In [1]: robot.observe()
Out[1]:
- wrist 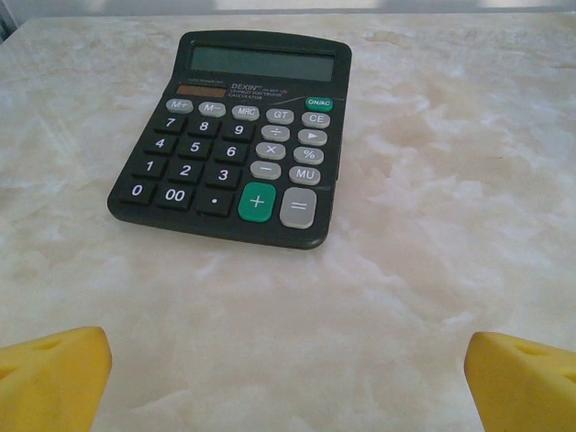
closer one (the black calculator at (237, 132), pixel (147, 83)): black calculator at (237, 132)
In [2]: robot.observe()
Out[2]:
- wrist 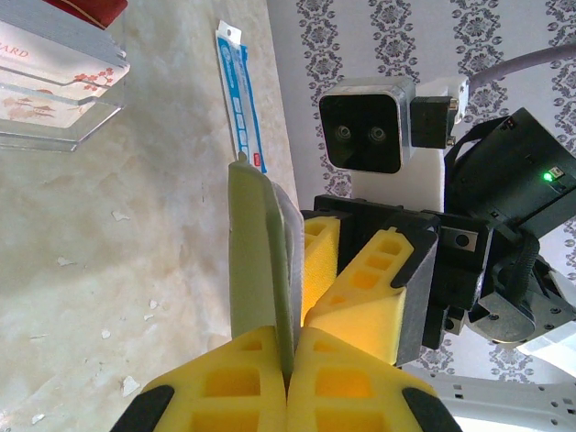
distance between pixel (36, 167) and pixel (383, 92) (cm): 18.7
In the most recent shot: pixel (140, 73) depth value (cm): 28.9
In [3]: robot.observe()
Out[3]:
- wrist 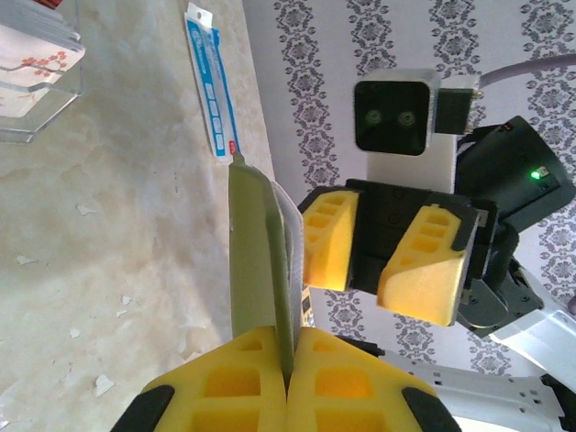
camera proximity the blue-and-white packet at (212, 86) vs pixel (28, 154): pixel (28, 154)
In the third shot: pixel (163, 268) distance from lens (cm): 30.9
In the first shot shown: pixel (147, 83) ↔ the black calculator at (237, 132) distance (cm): 12.9
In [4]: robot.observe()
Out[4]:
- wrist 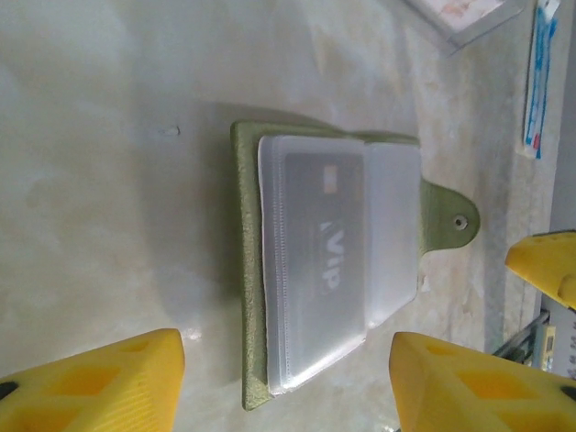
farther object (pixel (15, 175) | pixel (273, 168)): pixel (273, 168)
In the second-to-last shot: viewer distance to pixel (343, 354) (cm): 7.6
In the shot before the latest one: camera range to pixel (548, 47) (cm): 58.3
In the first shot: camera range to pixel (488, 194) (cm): 20.9
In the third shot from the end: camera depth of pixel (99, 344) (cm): 22.0
